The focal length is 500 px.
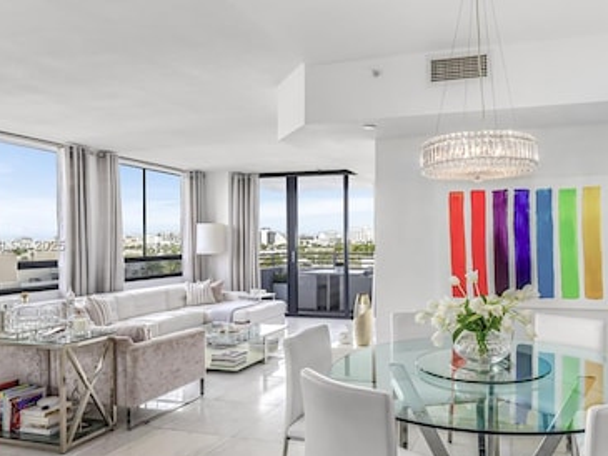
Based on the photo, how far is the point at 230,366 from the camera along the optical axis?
5292 mm

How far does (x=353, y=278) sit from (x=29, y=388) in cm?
524

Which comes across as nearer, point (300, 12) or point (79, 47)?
point (300, 12)

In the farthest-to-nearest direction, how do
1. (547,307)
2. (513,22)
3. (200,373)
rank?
(200,373)
(547,307)
(513,22)

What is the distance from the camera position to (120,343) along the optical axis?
384 cm

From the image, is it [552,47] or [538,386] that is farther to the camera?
[552,47]

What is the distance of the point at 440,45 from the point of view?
10.6 feet

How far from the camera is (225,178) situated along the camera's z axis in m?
8.94

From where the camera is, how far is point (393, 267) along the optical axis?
397 centimetres

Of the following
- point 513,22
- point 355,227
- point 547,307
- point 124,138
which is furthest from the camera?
point 355,227

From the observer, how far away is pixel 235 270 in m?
8.74

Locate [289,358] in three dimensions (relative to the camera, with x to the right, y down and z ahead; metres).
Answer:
(-0.06, 0.67, 2.58)

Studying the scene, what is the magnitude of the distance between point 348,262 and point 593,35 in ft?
19.1

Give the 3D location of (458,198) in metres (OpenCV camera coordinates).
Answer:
(1.21, -0.23, 3.78)

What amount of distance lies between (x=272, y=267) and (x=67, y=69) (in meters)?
5.54

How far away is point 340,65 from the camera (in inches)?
143

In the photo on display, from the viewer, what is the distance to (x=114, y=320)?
639cm

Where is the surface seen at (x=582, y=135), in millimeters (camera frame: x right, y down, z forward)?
(2045, -683, 3448)

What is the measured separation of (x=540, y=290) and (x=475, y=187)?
3.04ft

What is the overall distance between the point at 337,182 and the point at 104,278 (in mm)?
3733

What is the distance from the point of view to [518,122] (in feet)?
11.2

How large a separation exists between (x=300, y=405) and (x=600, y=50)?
2.72 meters

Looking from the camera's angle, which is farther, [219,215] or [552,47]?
[219,215]
